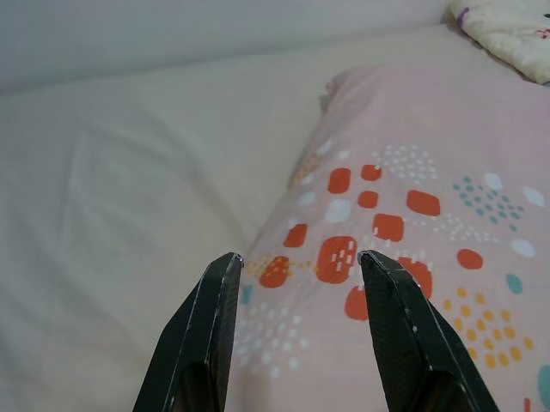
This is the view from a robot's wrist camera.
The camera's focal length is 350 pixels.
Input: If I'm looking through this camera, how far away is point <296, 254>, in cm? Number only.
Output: 32.0
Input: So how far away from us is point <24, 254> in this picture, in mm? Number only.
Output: 483
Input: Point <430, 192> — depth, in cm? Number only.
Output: 33.1
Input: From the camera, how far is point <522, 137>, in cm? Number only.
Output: 40.3
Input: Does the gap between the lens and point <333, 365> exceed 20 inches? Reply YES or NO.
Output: NO
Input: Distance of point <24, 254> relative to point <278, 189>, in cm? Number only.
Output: 36.6
